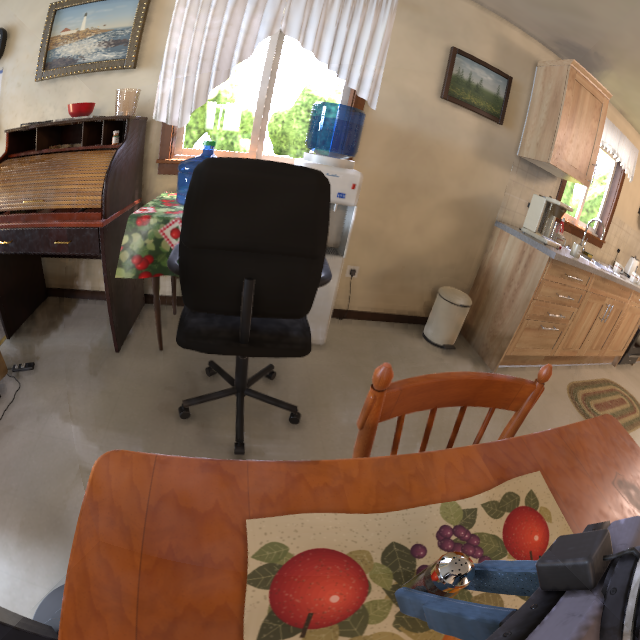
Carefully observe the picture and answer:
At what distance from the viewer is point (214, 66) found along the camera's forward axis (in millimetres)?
1216

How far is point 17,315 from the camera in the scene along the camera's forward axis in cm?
137.7

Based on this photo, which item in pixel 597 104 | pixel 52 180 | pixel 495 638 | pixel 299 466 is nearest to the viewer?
pixel 495 638

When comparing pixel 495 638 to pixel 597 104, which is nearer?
pixel 495 638

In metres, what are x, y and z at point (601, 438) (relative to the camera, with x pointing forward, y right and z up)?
(0.468, 0.585, -0.246)

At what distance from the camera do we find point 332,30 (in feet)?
3.943

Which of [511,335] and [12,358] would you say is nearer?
[12,358]

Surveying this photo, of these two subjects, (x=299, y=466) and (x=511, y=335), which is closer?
(x=299, y=466)

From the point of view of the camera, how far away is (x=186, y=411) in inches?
48.51

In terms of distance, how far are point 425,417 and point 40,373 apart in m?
1.971

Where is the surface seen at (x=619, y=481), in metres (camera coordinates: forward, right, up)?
(0.367, 0.553, -0.298)

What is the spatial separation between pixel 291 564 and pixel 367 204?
187.6 centimetres

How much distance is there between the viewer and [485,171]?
1.828 metres

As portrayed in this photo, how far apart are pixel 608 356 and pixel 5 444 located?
4.600 m

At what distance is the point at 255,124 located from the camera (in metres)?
1.546

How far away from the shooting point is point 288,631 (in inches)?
7.54

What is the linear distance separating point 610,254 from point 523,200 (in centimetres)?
159.7

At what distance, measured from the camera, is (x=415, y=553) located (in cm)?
27.7

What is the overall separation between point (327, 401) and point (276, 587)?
130.8cm

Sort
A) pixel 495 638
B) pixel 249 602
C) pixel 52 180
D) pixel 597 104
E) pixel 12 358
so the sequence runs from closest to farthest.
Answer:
pixel 495 638
pixel 249 602
pixel 52 180
pixel 12 358
pixel 597 104

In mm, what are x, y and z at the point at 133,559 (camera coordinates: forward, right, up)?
(215, -177, -227)

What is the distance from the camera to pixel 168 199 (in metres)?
1.437

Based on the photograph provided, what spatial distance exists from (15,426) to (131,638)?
1.387m
